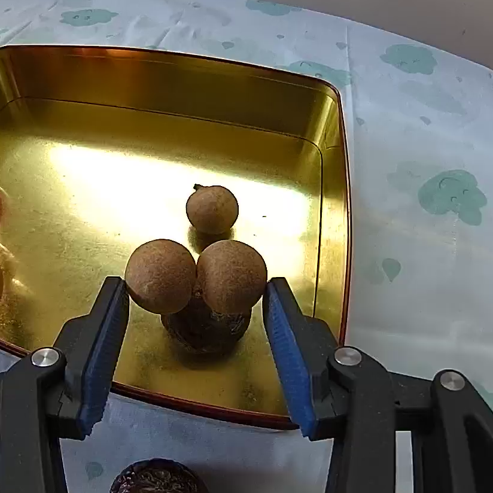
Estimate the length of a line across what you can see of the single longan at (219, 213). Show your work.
Real size: about 2.5 cm
Edges: (186, 213), (238, 213)
Apparent size = 238 - 186 = 52 px
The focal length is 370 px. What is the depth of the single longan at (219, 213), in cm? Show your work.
Depth = focal length * real size / apparent size = 370 * 2.5 / 52 = 17.8 cm
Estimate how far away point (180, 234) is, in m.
0.189
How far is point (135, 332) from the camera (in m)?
0.156
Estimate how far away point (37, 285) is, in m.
0.169
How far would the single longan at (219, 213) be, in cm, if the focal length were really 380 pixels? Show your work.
Depth = focal length * real size / apparent size = 380 * 2.5 / 52 = 18.3 cm
